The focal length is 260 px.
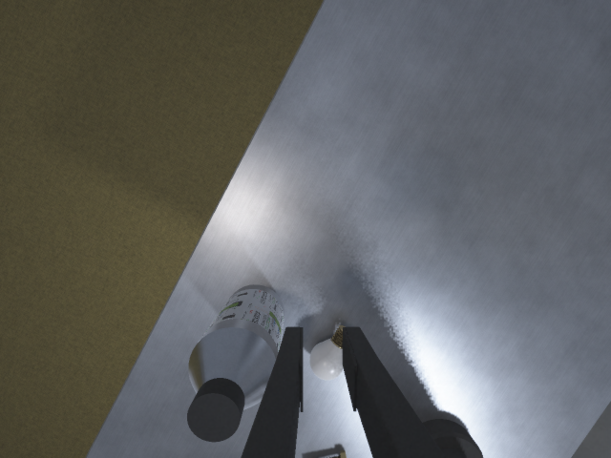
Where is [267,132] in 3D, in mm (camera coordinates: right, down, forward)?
(-39, -100, 270)

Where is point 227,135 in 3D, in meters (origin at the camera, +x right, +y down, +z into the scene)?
(-0.334, -0.403, 1.126)

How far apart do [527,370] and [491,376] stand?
0.043 m

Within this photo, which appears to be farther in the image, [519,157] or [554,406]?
[554,406]

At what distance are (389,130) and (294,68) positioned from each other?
0.379ft

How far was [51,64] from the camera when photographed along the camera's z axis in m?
1.082

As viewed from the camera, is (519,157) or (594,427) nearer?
(519,157)

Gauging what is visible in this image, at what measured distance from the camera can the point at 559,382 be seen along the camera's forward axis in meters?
0.306

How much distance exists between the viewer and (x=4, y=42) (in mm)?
1069

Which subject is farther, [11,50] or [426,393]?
[11,50]

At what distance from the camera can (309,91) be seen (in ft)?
0.875

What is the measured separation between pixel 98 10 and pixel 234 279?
4.728 ft

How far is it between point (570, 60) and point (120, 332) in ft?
5.232

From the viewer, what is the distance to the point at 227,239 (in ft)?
0.919

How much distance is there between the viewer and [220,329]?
0.615ft

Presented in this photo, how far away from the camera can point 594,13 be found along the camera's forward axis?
10.46 inches

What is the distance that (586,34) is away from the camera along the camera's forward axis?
26.8cm
